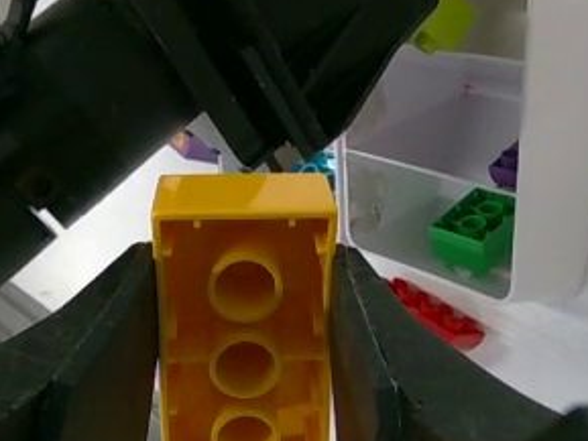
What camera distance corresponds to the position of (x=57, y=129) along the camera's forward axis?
8.72 inches

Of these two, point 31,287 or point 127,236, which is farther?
point 31,287

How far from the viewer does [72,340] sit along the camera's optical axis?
9.7cm

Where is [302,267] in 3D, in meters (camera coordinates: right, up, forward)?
(0.001, -0.008, 0.140)

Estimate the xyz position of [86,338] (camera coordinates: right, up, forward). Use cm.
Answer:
(-2.5, -1.4, 9.8)

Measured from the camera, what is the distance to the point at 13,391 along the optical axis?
8.1 cm

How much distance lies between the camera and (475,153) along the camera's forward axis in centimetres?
43.4

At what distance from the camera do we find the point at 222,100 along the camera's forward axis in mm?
234

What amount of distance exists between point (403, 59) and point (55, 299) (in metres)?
0.439

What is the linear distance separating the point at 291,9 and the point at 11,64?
0.282ft

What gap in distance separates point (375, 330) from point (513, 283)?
252mm

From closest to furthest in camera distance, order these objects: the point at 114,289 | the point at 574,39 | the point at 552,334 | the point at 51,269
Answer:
1. the point at 114,289
2. the point at 574,39
3. the point at 552,334
4. the point at 51,269

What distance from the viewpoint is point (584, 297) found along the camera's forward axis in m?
0.394

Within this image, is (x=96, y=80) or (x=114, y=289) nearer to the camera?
(x=114, y=289)

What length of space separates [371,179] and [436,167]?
0.185 ft

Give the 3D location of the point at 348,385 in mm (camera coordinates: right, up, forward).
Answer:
(7, -21, 106)

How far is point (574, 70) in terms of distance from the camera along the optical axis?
1.069 ft

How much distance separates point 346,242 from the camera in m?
0.402

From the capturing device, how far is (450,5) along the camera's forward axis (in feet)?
1.083

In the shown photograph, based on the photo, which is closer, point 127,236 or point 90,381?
point 90,381

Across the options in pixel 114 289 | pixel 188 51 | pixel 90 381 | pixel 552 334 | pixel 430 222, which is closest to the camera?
pixel 90 381

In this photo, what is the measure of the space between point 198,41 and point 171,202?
101 mm

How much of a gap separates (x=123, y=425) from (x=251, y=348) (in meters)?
0.039
